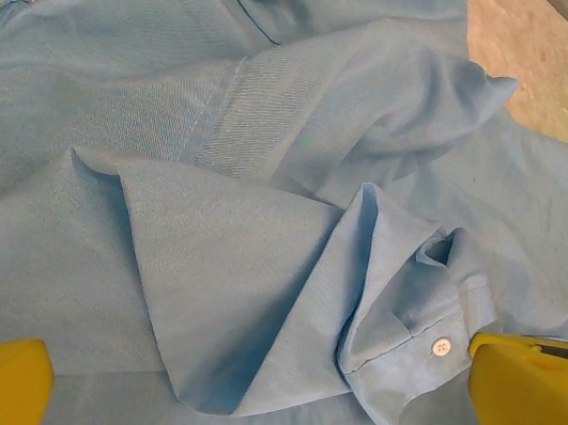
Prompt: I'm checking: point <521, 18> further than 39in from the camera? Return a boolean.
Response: false

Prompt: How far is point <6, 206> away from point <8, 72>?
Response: 2.7in

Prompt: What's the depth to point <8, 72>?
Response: 7.0in

